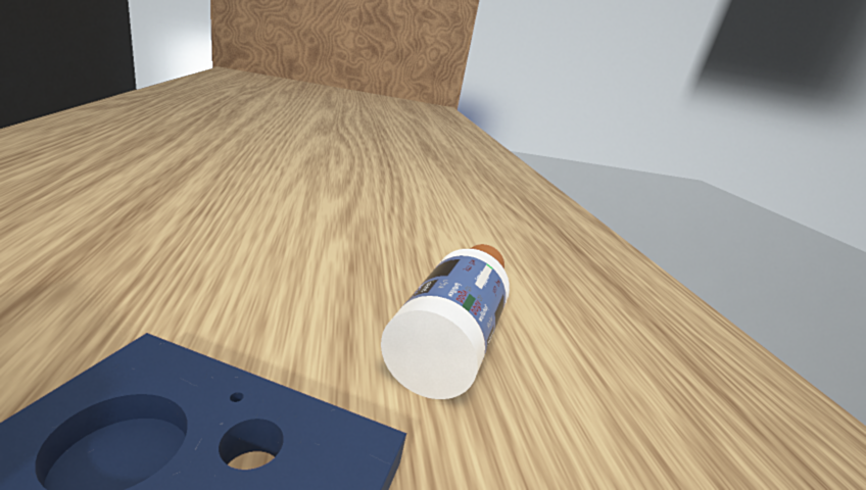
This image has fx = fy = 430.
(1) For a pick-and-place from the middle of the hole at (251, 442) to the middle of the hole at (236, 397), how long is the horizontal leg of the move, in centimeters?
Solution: 2.4 centimeters
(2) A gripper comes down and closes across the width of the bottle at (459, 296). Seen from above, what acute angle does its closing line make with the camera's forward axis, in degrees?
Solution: 70°
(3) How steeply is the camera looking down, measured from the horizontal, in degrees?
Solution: 24°
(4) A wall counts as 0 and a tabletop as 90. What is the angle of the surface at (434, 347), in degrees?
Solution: 0°
